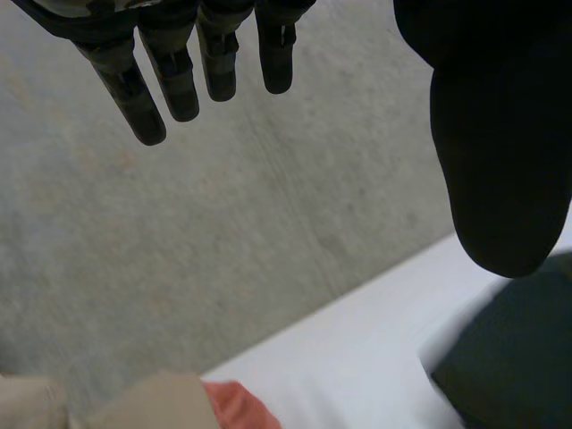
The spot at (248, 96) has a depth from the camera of 0.666 m.
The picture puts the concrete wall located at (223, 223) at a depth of 0.652 m.
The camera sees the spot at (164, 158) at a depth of 0.633 m.
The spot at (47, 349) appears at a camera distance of 0.589 m.
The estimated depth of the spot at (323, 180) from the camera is 0.692 m.
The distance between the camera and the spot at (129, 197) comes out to 0.620 m.
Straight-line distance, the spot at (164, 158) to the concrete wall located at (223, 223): 0.159 m.
